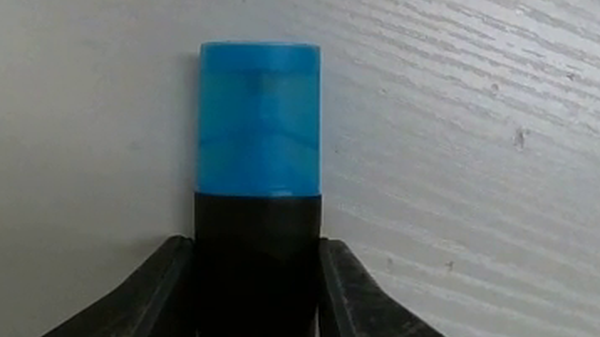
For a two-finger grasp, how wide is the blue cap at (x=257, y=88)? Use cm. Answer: 2.5 cm.
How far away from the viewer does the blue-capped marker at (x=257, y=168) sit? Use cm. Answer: 13.5 cm.
